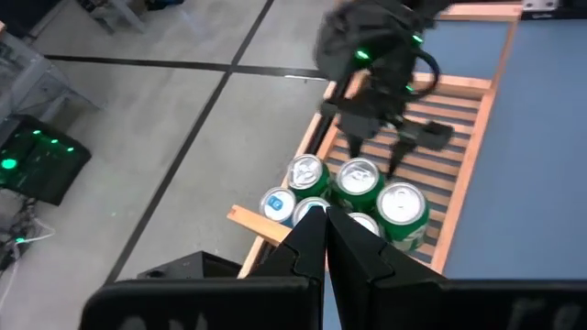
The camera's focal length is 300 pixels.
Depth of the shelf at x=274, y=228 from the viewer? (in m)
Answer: 0.35 meters
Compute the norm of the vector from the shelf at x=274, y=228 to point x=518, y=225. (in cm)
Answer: 34 centimeters
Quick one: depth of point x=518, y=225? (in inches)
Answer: 16 inches
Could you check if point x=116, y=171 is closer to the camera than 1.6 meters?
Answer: no
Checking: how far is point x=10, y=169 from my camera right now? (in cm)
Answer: 196 centimeters
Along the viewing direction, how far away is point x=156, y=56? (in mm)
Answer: 2660 millimeters
